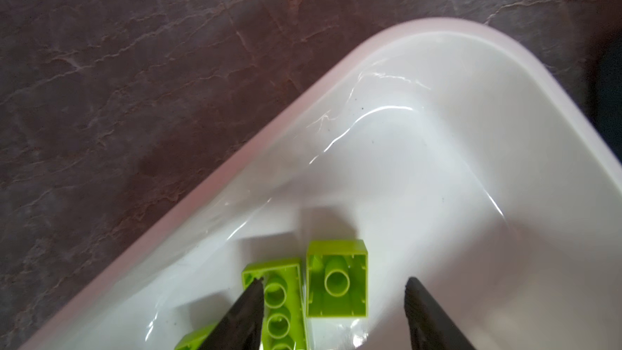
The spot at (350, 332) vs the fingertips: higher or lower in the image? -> In the image, the spot at (350, 332) appears lower than the fingertips.
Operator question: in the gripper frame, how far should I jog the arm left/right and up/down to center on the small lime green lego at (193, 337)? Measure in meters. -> You'd move 0.077 meters to the left and 0.054 meters down.
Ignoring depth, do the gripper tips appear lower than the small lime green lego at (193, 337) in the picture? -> No.
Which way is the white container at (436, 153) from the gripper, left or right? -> Right.
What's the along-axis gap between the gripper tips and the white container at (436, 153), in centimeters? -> Roughly 6.8 centimeters.
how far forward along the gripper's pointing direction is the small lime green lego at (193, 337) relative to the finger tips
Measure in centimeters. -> About 1.5 centimeters, forward only.
